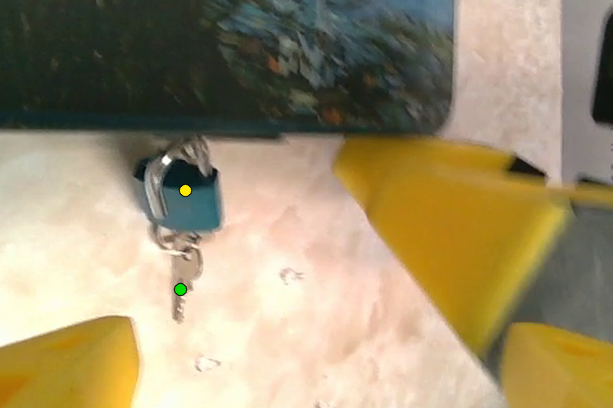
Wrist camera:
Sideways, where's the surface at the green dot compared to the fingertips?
5.0 cm to the left
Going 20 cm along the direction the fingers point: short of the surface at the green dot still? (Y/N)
N
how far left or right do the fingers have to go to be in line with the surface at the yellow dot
4.1 cm to the left
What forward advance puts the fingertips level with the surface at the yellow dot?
6.6 cm
